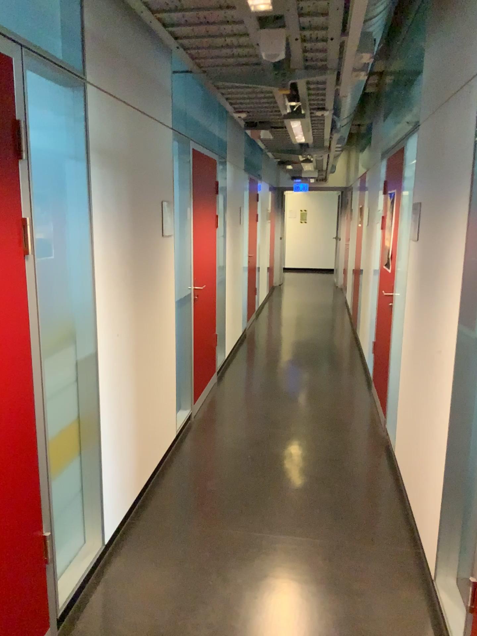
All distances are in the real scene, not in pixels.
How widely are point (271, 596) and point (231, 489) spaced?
3.01ft

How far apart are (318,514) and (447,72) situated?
2285mm

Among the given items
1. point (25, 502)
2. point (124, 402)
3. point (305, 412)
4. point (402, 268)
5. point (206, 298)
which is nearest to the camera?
point (25, 502)

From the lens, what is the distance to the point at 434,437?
7.29 feet

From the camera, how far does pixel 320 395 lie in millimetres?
4777

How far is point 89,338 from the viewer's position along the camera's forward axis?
226 cm

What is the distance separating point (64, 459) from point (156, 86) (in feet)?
6.58

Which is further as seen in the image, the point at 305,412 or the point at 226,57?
the point at 305,412

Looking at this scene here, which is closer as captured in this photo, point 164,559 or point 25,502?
point 25,502

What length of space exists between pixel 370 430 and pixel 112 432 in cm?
222

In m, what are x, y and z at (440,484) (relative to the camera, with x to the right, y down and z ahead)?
(0.83, 0.72, 2.18)

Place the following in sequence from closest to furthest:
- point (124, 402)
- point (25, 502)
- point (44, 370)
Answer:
1. point (25, 502)
2. point (44, 370)
3. point (124, 402)

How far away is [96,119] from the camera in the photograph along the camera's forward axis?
2.23 meters

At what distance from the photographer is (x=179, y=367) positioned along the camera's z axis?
4008 millimetres

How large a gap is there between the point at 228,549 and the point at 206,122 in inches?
112

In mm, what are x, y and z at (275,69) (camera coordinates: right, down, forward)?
(183, -1154, 2520)

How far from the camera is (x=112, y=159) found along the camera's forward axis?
7.96 ft

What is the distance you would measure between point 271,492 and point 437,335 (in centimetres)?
145

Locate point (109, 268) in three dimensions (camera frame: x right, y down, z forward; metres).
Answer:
(-0.59, -0.20, 2.44)

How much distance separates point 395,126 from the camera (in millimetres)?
3744

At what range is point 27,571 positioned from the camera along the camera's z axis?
1.82 m

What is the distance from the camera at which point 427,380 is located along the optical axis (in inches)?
95.1
